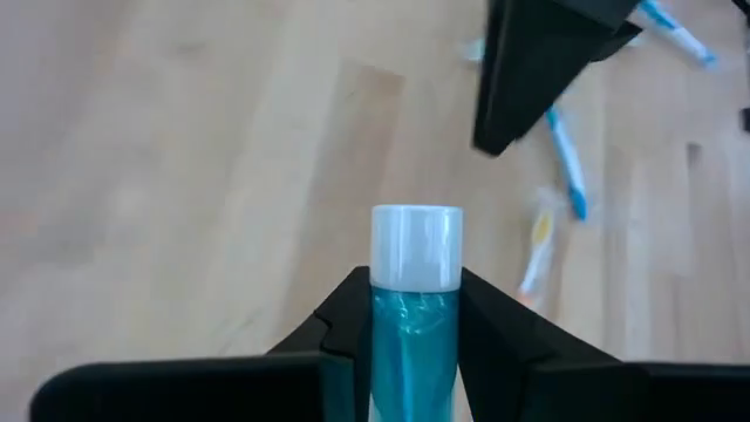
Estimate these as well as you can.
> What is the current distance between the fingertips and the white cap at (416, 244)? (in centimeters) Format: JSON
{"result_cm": 2.5}
